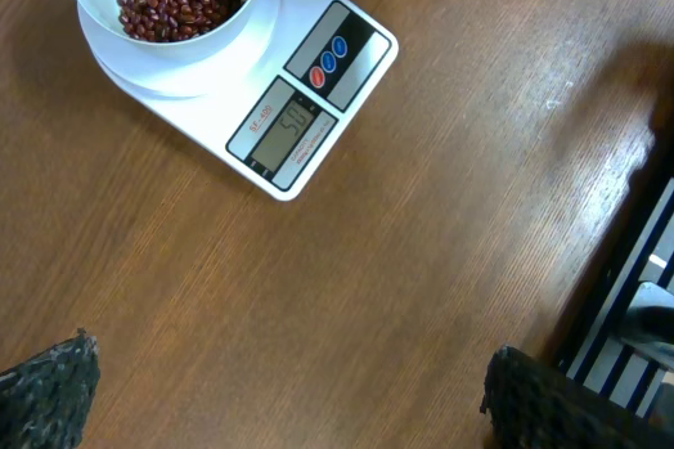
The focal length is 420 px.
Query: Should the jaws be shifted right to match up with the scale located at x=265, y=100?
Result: nope
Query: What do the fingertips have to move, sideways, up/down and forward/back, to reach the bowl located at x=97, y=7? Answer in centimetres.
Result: left: 12.5 centimeters / up: 7.7 centimeters / forward: 21.7 centimeters
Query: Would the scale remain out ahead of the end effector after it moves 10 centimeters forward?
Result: yep
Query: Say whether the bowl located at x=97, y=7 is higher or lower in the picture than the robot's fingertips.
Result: higher
